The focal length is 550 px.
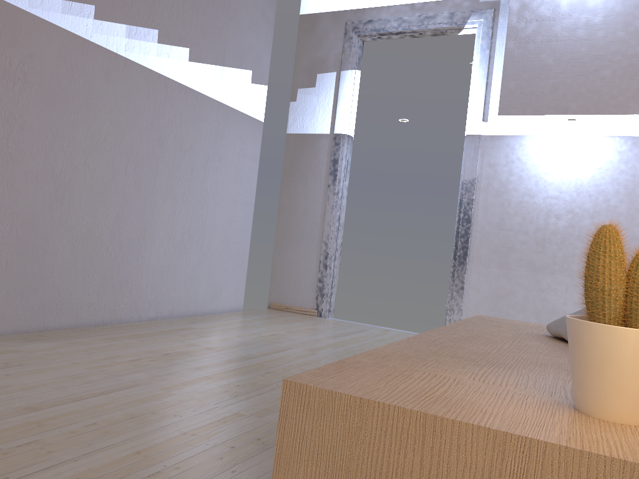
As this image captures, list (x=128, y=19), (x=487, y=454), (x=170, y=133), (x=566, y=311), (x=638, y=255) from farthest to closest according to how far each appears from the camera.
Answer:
(x=566, y=311), (x=170, y=133), (x=128, y=19), (x=638, y=255), (x=487, y=454)

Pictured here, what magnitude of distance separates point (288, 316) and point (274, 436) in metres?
2.35

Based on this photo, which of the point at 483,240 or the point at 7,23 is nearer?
the point at 7,23

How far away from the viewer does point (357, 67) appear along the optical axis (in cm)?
395

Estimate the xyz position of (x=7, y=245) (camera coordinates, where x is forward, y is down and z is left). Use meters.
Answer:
(2.24, 0.02, 1.26)

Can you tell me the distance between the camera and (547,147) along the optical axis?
10.9 ft

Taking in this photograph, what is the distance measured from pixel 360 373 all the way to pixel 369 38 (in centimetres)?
348

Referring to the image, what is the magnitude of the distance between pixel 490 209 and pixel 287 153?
1.53 metres

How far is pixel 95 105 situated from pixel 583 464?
251cm

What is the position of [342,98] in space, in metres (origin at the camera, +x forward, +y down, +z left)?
(3.93, -1.00, -0.16)

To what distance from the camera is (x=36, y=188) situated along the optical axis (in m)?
2.33

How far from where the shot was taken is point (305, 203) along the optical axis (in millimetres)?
4021

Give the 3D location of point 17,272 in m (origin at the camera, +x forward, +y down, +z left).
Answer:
(2.29, 0.14, 1.25)

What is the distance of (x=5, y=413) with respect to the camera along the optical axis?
1382mm

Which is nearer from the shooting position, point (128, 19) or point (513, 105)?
point (128, 19)

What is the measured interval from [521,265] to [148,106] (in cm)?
232

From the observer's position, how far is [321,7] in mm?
4062

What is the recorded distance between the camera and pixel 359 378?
33.3 inches

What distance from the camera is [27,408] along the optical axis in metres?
1.43

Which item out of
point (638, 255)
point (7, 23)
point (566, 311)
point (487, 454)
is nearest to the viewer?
point (487, 454)

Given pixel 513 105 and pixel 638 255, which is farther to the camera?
pixel 513 105

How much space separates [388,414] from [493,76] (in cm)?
319

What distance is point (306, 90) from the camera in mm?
4073
